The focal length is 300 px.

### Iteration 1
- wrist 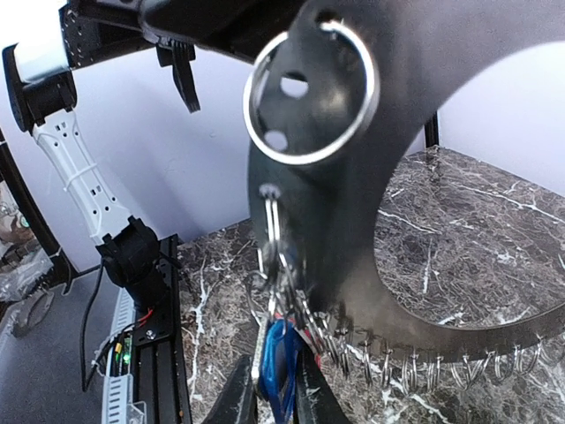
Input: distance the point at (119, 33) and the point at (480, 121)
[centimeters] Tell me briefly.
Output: ~73.2 cm

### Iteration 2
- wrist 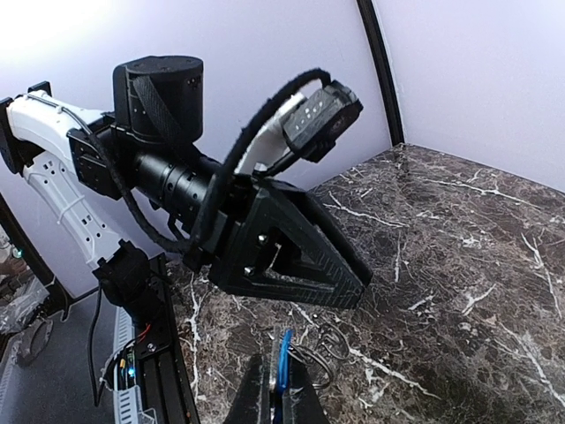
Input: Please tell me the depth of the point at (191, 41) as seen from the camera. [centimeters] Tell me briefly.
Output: It's about 55.3 cm away.

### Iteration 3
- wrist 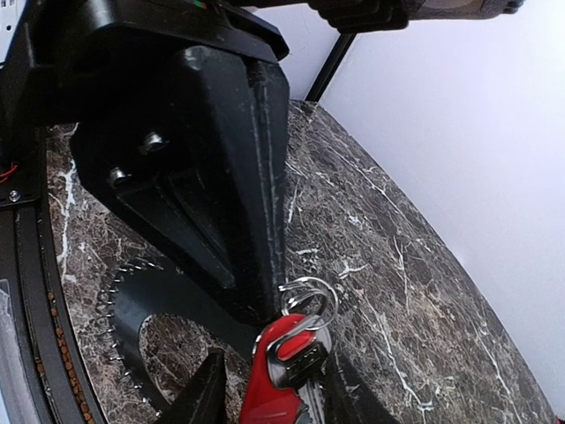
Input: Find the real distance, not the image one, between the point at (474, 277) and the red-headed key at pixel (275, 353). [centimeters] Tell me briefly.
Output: Looks like 71.4 cm.
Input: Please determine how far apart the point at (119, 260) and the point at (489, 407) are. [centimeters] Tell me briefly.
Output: 61.3 cm
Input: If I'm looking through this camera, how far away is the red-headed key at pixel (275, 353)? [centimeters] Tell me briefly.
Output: 8.4 cm or so.
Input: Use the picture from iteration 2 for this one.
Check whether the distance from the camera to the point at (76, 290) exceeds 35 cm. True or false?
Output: true
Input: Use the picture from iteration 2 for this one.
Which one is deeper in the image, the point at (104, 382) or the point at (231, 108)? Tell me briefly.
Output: The point at (231, 108) sits farther back.
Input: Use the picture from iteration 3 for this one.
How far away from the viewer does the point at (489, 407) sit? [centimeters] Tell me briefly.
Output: I'd estimate 35.3 cm.
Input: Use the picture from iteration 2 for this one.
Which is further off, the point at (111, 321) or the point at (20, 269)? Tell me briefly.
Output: The point at (20, 269), I'd say.
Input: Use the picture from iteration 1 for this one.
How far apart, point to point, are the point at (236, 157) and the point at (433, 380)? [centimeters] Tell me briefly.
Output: The distance is about 54.1 cm.
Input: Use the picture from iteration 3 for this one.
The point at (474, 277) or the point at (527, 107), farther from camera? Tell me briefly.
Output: The point at (474, 277) is deeper.
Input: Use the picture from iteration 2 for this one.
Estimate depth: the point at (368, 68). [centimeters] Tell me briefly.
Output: Roughly 74.9 cm from the viewpoint.
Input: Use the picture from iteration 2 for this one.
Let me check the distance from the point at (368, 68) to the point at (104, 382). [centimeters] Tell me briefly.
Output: I get 93.3 cm.
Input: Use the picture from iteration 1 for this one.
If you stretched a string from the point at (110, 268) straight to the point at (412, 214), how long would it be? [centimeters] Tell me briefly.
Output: Looks like 49.5 cm.
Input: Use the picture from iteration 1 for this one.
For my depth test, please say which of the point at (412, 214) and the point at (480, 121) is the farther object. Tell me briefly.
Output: The point at (480, 121) is farther.
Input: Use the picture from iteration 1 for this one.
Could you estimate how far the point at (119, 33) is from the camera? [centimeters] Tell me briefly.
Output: The depth is 16.1 cm.
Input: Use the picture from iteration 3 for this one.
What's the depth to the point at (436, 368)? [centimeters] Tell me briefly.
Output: Roughly 37.3 cm from the viewpoint.
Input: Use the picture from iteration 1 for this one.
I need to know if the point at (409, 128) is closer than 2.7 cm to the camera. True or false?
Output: false
